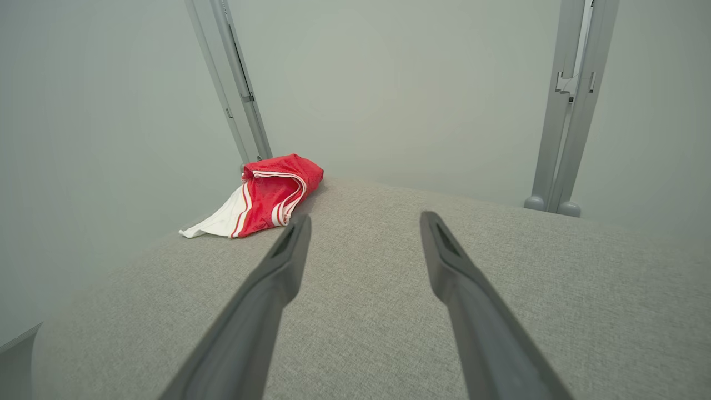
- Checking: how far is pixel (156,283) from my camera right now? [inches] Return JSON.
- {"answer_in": 13.5}
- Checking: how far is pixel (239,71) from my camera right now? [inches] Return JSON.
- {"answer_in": 39.7}
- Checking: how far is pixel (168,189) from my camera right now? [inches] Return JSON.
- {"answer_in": 35.9}
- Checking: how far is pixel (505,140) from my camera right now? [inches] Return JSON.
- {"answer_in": 23.6}
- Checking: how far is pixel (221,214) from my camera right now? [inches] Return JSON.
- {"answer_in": 18.7}
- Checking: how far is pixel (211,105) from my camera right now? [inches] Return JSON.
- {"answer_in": 38.6}
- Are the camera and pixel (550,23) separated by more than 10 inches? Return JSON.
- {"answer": true}
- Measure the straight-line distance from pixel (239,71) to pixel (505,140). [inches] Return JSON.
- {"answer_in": 36.5}
